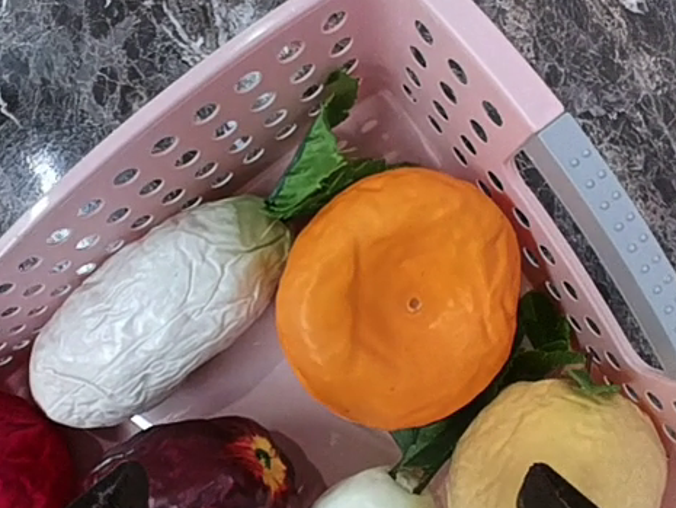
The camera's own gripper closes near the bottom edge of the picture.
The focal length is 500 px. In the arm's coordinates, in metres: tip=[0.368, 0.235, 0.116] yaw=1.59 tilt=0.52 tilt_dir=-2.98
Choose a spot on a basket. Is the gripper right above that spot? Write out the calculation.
Basket: at (454, 102)
Spot straight below the gripper: (348, 428)
Offset right in the picture ~ 0.033 m
Offset up in the picture ~ 0.097 m
Picture right, in the arm's axes = (cos(yaw), sin(yaw)) = (cos(1.59), sin(1.59)) = (-0.019, 1.000)
Picture up, in the arm's axes = (-sin(yaw), cos(yaw)) = (-1.000, -0.019)
Move = offset right * picture right + offset up * picture up = 0.033 * (-0.019, 1.000) + 0.097 * (-1.000, -0.019) = (-0.098, 0.031) m
Goal = tip + move = (0.368, 0.235) + (-0.098, 0.031) = (0.270, 0.266) m
Distance to move = sqrt((-0.098)**2 + 0.031**2) = 0.103 m
Lined up (within 0.02 m)? 0.103 >= 0.02, so no
